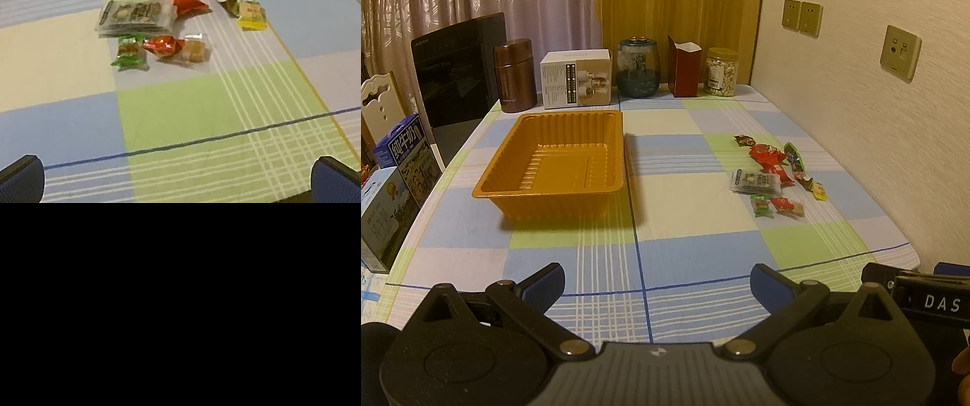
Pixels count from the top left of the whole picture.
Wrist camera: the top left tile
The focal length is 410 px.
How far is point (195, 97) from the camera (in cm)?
36.3
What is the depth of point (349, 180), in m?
0.10
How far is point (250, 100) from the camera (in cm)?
35.6
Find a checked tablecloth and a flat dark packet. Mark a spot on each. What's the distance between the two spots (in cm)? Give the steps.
Checked tablecloth: pixel (48, 59), depth ≈ 42.2 cm
Flat dark packet: pixel (136, 17), depth ≈ 42.6 cm
Difference in the image plane ≈ 10.4 cm
Depth difference = 42.6 - 42.2 = 0.4 cm
Distance = √(difference in the image plane² + depth difference²) = √(10.4² + 0.4²) = 10.4 cm
